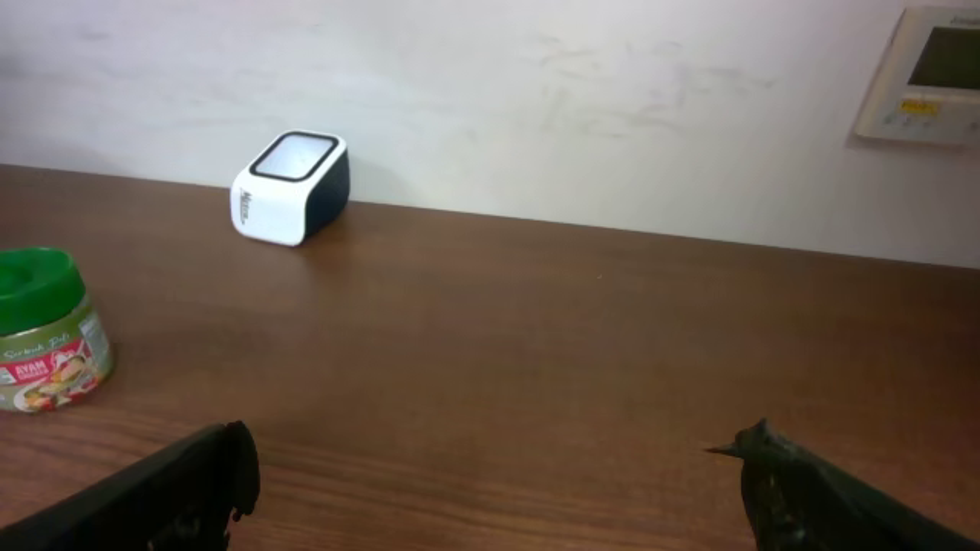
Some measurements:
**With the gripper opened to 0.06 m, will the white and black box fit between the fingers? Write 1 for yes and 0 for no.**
0

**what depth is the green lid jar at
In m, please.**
0.295

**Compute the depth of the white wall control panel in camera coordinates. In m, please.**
0.496

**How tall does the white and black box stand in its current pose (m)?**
0.086

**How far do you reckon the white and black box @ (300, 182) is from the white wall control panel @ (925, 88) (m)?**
0.639

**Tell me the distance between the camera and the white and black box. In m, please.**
0.508

